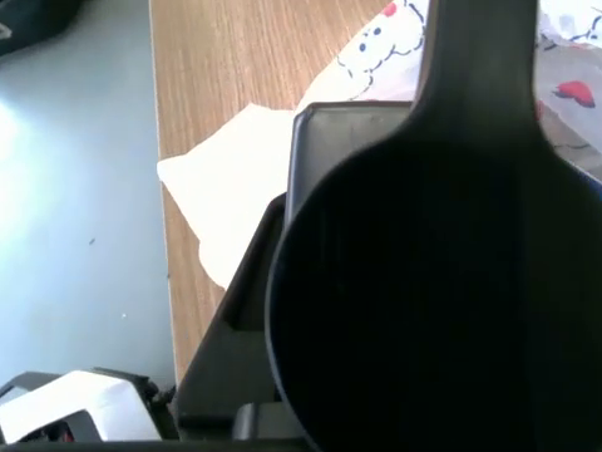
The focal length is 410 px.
greater camera distance (the spot at column 359, row 20, the spot at column 4, row 59) - The spot at column 4, row 59.
distance from the spot at column 100, row 192 to the spot at column 359, row 20 - 1.1 m.
dist the spot at column 196, row 33 to the spot at column 119, row 33 - 1.4 m.
closer to viewer the spot at column 119, row 33 vs the spot at column 128, row 209 - The spot at column 128, row 209.
camera depth of the spot at column 77, row 83 - 1.5 m.
the spot at column 100, row 192 vs the spot at column 196, row 33 nearer - The spot at column 196, row 33.
the spot at column 77, row 83 distance from the spot at column 128, row 209 - 0.6 m.
